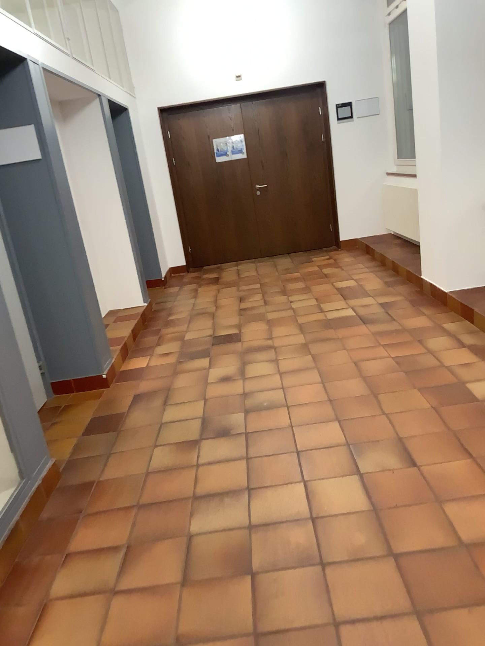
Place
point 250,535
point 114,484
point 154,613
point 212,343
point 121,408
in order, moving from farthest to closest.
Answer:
point 212,343 → point 121,408 → point 114,484 → point 250,535 → point 154,613

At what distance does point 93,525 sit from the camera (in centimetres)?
229

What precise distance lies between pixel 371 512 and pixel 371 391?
109 cm

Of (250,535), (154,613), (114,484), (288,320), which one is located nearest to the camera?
(154,613)

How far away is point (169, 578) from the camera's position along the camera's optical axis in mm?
1917

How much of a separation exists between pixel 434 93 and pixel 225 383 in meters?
2.71

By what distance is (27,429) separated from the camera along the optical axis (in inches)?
96.5

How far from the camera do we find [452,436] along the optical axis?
8.26 ft

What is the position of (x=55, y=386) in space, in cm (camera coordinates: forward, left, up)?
(380, 132, -50)

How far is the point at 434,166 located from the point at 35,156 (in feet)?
9.61

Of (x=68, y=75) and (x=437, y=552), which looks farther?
(x=68, y=75)

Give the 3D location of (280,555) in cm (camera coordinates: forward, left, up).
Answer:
(195, -14, -87)

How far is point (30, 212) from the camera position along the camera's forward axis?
11.4ft

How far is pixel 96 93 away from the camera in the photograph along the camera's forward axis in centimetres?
464

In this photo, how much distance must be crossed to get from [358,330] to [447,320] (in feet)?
2.15

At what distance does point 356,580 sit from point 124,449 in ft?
4.93

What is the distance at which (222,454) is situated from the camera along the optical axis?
8.84 ft

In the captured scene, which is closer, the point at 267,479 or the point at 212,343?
the point at 267,479

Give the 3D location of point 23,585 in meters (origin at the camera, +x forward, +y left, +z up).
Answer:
(1.99, 0.81, -1.00)

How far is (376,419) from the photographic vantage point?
2.79m

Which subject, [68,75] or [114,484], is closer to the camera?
[114,484]

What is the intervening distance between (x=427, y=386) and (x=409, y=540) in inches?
50.6

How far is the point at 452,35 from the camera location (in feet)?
12.9
